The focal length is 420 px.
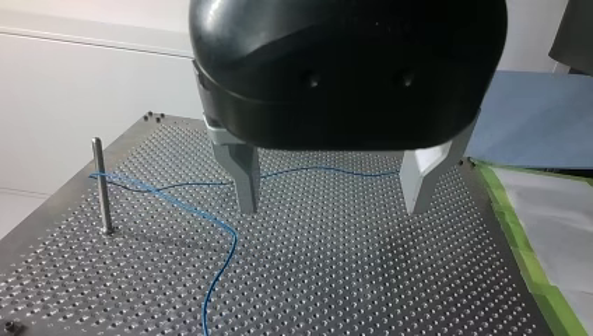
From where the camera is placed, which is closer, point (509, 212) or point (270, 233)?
point (270, 233)

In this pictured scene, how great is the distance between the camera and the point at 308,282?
612 mm

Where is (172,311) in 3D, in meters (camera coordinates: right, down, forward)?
(-0.162, 0.164, 0.538)

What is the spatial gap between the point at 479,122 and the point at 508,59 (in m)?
0.568

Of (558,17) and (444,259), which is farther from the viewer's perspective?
(558,17)

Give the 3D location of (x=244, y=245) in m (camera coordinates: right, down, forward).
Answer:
(-0.090, 0.101, 0.664)

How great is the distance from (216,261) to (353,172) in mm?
399

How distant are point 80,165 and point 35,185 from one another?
24.4 cm

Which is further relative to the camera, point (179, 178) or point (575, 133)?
point (575, 133)

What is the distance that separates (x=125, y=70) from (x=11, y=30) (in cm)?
41.1

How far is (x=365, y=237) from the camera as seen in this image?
0.721 metres

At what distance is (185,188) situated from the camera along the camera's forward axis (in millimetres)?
789

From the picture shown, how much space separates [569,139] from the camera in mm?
1135

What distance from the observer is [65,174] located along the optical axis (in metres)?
1.746

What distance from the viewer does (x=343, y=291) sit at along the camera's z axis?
0.601 meters

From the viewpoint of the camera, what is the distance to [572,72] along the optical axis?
1517mm

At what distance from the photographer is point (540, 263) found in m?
0.718

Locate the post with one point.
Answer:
(101,185)

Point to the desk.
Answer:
[350, 279]
